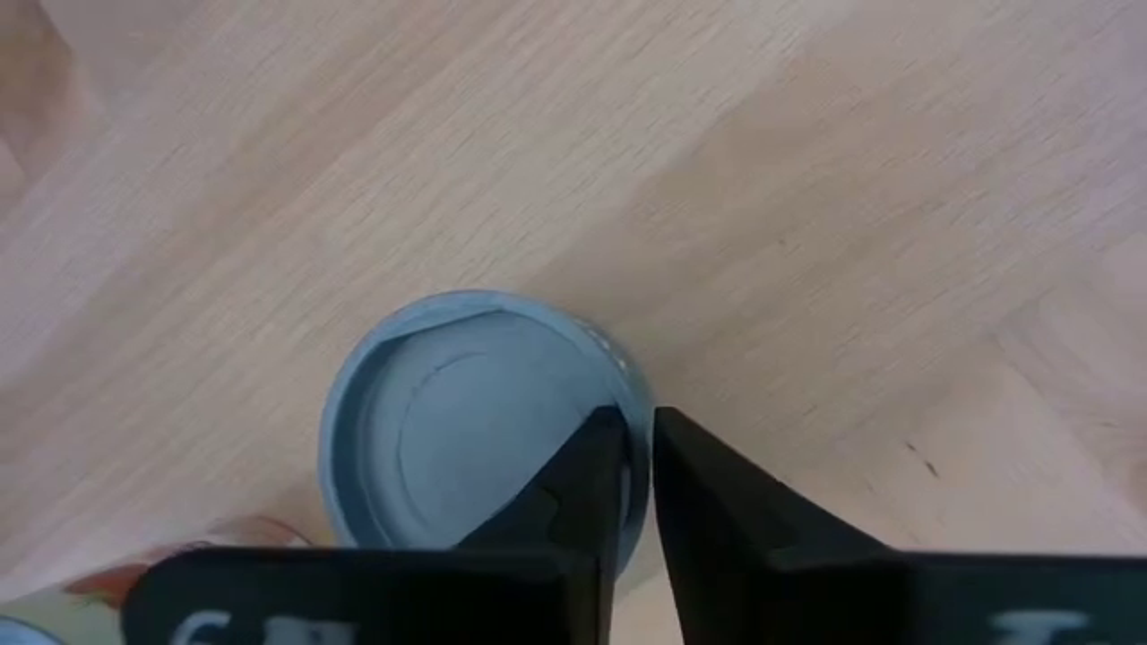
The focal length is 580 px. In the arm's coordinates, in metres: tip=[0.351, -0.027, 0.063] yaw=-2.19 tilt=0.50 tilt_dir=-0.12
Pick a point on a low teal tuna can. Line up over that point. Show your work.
Low teal tuna can: at (470, 421)
Where the gripper would land: (648, 422)
Offset right in the picture ~ -0.032 m
Offset up in the picture ~ 0.002 m
Picture right, in the arm's axes = (cos(yaw), sin(yaw)) = (cos(-2.19), sin(-2.19)) = (-0.580, -0.814)
Picture up, in the arm's axes = (-sin(yaw), cos(yaw)) = (0.814, -0.580)
Move = offset right * picture right + offset up * picture up = -0.032 * (-0.580, -0.814) + 0.002 * (0.814, -0.580) = (0.020, 0.025) m
New position = tip + move = (0.351, -0.027) + (0.020, 0.025) = (0.371, -0.002) m
Length of the move = sqrt(0.020**2 + 0.025**2) = 0.032 m
Already lined up (within 0.02 m)? 0.032 >= 0.02, so no
